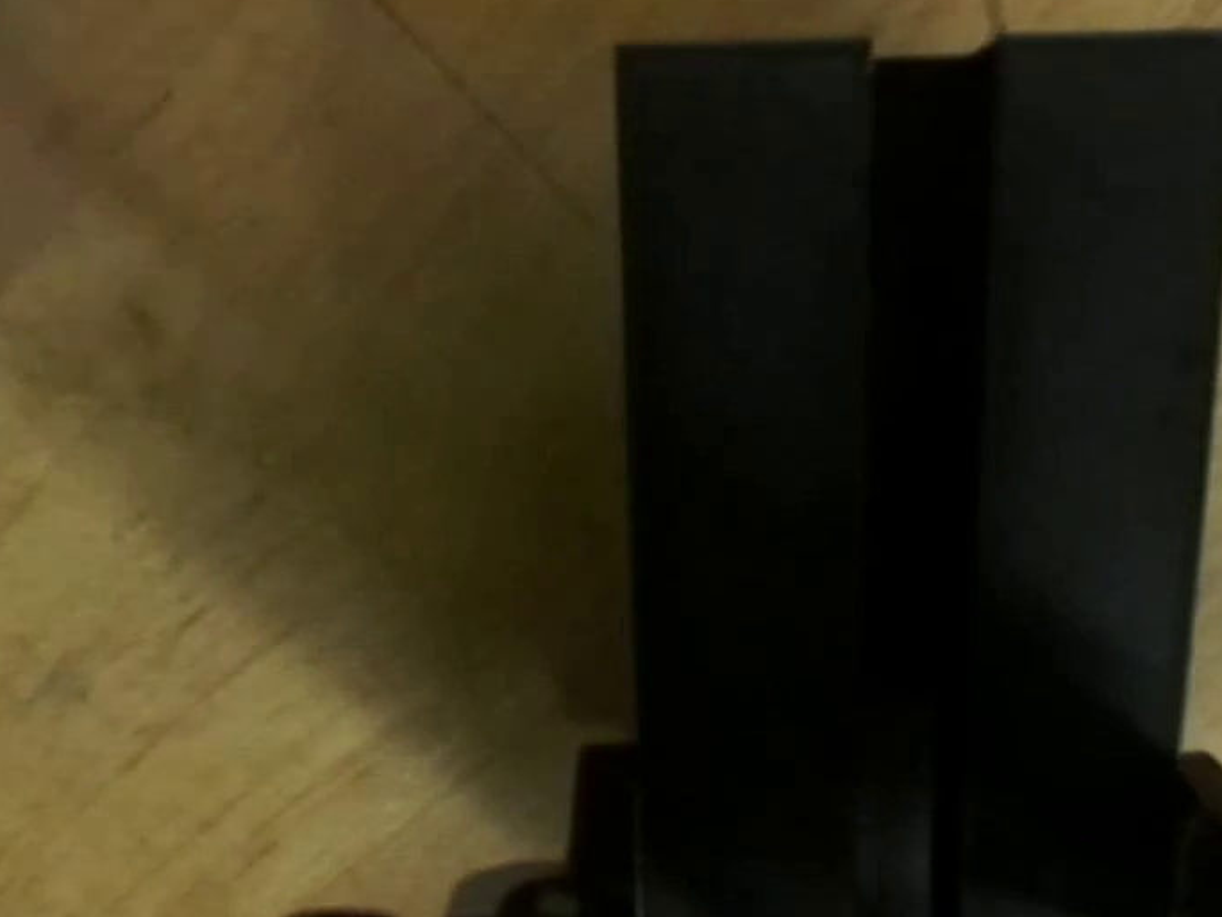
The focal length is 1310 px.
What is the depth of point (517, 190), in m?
0.167
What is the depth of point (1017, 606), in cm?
14.6
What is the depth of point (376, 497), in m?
0.180
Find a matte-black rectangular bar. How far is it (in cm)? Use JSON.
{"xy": [1117, 106], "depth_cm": 12.8}
